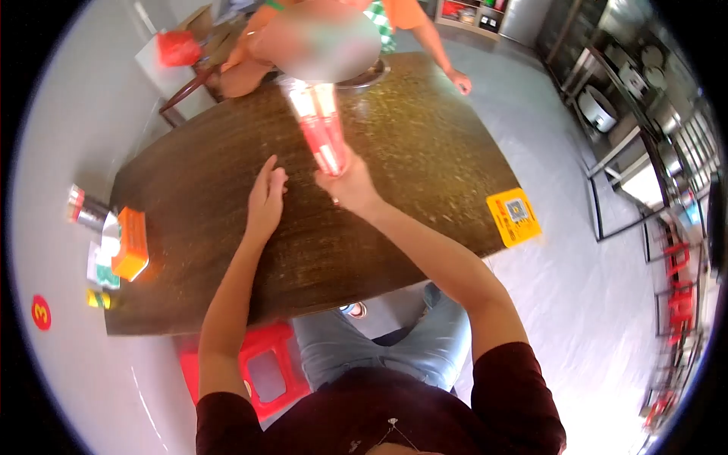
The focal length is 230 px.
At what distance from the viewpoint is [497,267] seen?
1110mm

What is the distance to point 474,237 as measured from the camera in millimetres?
364

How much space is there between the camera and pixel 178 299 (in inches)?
13.00

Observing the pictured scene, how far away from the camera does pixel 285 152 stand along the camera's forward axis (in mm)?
432

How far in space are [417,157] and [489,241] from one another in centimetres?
20.1

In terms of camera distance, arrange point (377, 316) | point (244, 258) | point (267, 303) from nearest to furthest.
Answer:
point (244, 258)
point (267, 303)
point (377, 316)

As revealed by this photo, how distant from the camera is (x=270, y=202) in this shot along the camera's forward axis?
13.17 inches

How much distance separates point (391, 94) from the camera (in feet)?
1.534

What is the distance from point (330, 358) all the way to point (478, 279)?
441 millimetres

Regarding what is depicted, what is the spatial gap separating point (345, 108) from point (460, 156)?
26.1 cm

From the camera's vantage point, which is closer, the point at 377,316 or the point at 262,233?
the point at 262,233

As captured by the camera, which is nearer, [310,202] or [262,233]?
[262,233]

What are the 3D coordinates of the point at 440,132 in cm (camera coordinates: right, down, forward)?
(14.5, -19.1, 43.6)

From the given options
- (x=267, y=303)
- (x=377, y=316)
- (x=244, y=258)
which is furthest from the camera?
(x=377, y=316)

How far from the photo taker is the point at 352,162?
329 millimetres

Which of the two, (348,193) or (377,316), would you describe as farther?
(377,316)

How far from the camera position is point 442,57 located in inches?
26.69

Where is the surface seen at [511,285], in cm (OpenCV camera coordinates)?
(74.3, 31.6, 103.6)

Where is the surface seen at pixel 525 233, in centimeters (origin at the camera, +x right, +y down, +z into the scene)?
(29.1, 1.4, 36.5)

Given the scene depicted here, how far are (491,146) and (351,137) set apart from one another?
295mm

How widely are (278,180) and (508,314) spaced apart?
38.2 centimetres

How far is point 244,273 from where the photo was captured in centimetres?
30.5

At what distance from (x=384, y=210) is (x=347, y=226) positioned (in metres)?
0.078
